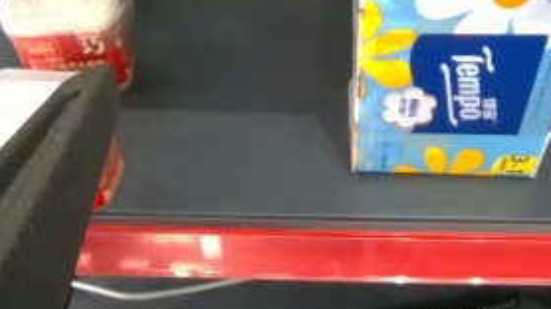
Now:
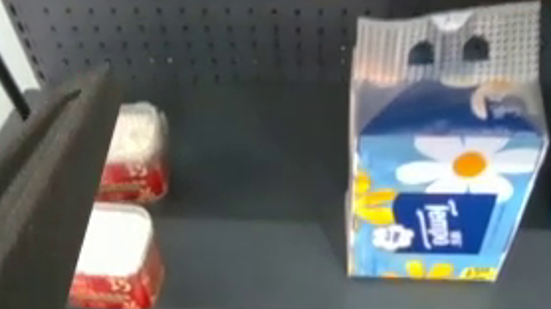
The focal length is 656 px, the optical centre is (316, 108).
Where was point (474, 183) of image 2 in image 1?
[519, 17]
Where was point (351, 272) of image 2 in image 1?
[355, 165]
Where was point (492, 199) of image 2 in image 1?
[540, 43]
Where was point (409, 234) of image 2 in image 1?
[430, 103]
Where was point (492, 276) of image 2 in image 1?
[532, 169]
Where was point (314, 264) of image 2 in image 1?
[308, 160]
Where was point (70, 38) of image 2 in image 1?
out of view
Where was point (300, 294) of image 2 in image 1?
[291, 191]
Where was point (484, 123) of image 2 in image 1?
out of view
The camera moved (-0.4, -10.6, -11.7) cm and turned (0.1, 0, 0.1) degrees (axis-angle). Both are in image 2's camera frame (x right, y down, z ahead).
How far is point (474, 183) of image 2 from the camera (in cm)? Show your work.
In image 1: (519, 17)
Lens distortion: small
With the camera's turn undone = (519, 17) rotated by (-0.1, 0, -0.1) degrees = (519, 18)
Parallax in y = 18 - 183 = -165 px
Pixels from centre = 18 - 108 = -90 px
Depth = (focal length × move down - pixels from centre × move ahead) / parallax = (656 × (-10.6) - (-90) × (-11.7)) / (-165) = (-6953.6 - 1053) / (-165) = -8006.6 / (-165) = 48.5 cm
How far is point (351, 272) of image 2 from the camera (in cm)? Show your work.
In image 1: (355, 165)
Lens distortion: small
With the camera's turn undone = (355, 165) rotated by (-0.1, 0, -0.1) degrees = (355, 166)
Parallax in y = 166 - 272 = -106 px
Pixels from centre = 166 - 108 = 58 px
Depth = (focal length × move down - pixels from centre × move ahead) / parallax = (656 × (-10.6) - 58 × (-11.7)) / (-106) = (-6953.6 - (-678.6)) / (-106) = -6275 / (-106) = 59.2 cm
